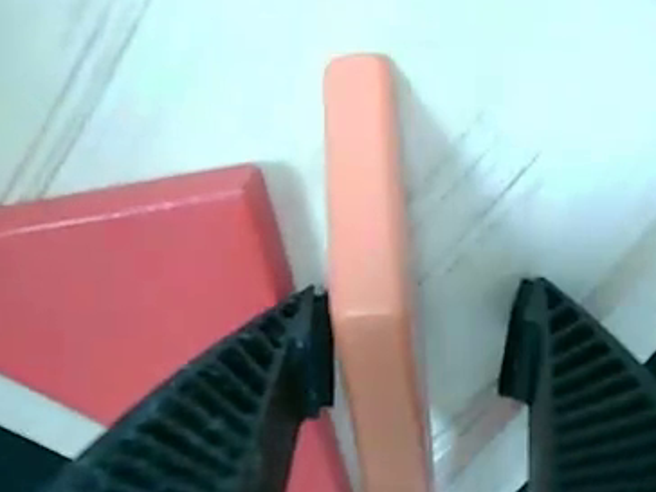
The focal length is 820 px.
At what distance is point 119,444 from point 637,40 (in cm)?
8.5

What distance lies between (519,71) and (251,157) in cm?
4.2

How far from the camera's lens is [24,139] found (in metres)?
0.127

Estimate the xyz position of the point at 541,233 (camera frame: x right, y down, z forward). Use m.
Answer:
(0.034, -0.002, 0.127)

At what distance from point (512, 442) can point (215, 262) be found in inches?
2.46

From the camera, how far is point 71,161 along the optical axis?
0.128m

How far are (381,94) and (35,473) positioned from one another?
0.100m

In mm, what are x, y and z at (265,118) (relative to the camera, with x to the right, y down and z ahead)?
(-9, -19, 122)

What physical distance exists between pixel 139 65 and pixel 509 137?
2.17 inches

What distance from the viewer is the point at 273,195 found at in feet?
0.420

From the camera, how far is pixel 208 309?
5.15 inches

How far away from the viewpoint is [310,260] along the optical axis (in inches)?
5.23

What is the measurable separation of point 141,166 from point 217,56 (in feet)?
0.072

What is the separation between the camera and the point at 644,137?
0.386 ft

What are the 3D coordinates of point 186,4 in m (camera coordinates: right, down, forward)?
(-0.020, -0.034, 0.115)

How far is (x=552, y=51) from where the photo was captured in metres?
0.113

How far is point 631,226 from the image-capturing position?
125 millimetres

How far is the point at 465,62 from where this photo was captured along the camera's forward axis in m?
0.115
